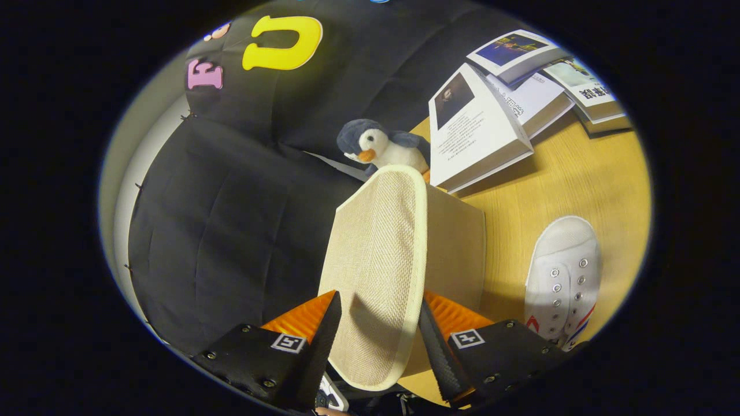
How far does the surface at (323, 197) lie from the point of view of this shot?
Maybe 939 millimeters.
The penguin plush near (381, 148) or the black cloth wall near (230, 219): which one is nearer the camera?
I'd say the penguin plush.
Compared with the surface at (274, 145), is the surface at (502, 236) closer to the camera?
Yes.
